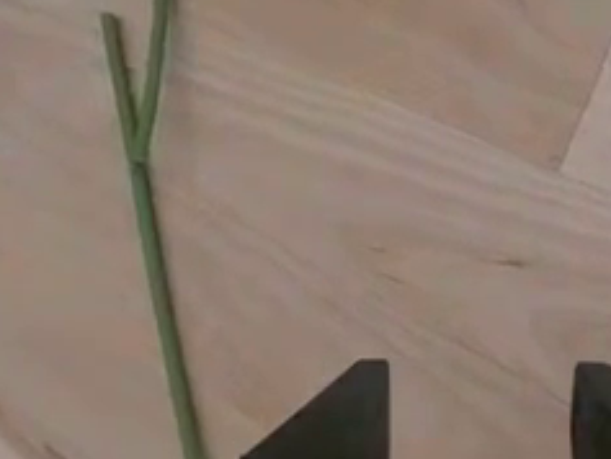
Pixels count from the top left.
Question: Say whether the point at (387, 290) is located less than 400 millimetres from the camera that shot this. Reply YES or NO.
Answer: YES.

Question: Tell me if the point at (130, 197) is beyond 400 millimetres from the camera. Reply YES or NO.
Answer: NO.

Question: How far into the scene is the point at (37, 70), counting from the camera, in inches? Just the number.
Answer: 11.9

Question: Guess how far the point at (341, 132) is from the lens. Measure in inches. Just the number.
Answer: 8.9

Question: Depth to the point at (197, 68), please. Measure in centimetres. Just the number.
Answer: 26.3

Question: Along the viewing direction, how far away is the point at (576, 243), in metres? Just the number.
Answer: 0.186

